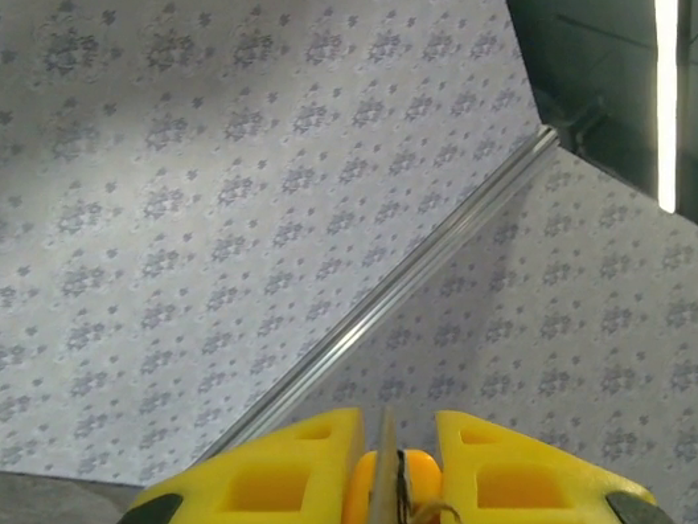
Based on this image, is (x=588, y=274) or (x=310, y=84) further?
(x=588, y=274)

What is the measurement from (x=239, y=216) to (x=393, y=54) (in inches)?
11.29

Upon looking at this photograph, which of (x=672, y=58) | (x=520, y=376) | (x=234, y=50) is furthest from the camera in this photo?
(x=672, y=58)

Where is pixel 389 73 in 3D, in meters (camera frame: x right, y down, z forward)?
(0.053, -0.246, 0.667)

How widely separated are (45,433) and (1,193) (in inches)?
14.53

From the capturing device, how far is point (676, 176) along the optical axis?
125.74 inches

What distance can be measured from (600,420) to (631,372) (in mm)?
77

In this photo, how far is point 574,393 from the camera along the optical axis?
714 millimetres

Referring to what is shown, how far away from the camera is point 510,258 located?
850 millimetres

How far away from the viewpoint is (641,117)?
10.400ft

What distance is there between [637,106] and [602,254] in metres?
2.923

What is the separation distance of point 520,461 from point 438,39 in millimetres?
692

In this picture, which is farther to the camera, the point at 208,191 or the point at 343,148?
the point at 343,148

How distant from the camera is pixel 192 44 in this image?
0.524 m

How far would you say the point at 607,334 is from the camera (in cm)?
72.3

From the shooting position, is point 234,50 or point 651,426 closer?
point 234,50

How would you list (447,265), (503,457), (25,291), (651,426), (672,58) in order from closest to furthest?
(503,457)
(25,291)
(651,426)
(447,265)
(672,58)

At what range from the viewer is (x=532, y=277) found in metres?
0.819

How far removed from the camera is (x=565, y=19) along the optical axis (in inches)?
122.88

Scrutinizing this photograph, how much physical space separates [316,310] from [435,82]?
0.408 m

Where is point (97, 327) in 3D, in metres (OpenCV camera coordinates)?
(-0.314, 0.081, 0.669)

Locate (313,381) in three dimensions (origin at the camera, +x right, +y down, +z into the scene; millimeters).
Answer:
(-61, 212, 936)

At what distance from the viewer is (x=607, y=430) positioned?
2.204ft
